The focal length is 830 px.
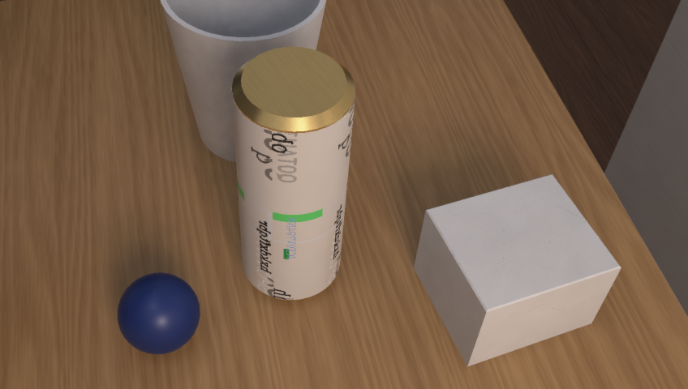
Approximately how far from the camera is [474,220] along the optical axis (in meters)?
0.415

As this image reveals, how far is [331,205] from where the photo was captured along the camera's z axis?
0.388 metres

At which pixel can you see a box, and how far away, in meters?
(513,267), 0.397 meters

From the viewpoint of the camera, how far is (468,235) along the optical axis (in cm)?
40.8

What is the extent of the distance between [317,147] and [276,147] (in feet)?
0.057

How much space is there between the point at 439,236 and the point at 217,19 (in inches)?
7.67

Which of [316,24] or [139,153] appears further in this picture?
[139,153]

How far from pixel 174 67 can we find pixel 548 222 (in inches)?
10.81

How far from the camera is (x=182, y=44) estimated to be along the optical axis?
0.435 m

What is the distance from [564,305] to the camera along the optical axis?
40.9cm

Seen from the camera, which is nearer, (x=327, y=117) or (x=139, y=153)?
(x=327, y=117)

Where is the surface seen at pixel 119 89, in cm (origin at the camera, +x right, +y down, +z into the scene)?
(-14.5, -6.8, 53.7)

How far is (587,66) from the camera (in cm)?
157.9

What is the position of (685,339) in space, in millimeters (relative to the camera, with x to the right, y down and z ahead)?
(181, 77, 438)

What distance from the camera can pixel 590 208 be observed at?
1.621ft

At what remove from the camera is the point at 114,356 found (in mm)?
413

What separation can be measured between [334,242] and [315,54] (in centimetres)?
10.0

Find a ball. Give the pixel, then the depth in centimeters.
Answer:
(158, 313), 38.8 centimeters

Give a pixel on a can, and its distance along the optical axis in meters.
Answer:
(292, 168), 0.357 meters

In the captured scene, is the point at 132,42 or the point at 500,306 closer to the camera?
the point at 500,306
